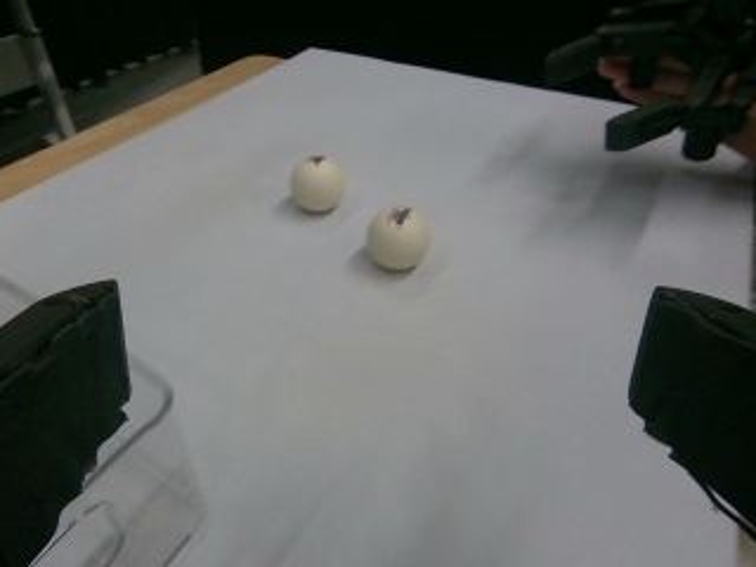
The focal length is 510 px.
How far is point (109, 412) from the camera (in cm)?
8.4
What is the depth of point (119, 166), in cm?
44.5
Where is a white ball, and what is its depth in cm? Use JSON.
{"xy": [398, 232], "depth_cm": 30.9}
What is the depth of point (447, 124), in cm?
49.6
